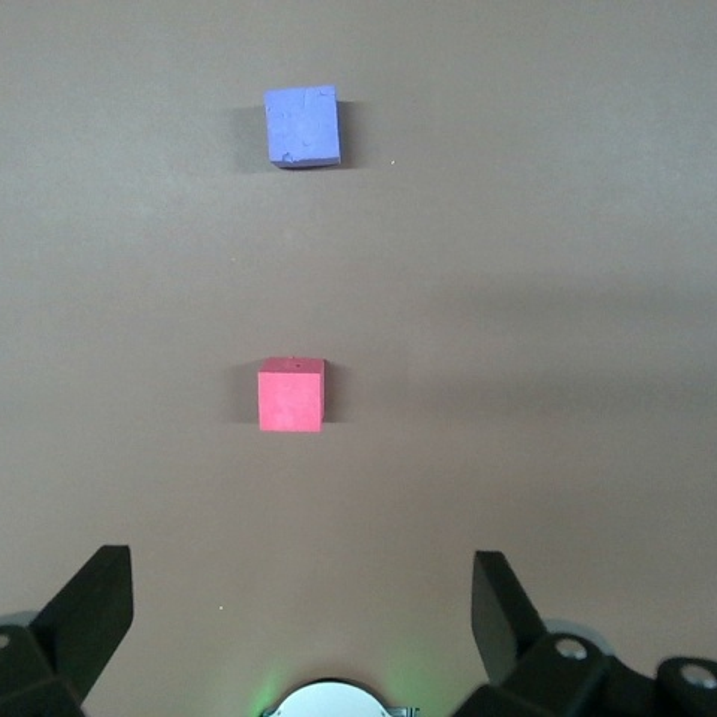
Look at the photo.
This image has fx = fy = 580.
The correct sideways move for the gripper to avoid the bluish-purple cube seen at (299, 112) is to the right.
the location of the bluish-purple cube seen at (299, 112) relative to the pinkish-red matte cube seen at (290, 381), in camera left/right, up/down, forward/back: 0.012 metres to the right, 0.232 metres up and 0.055 metres back
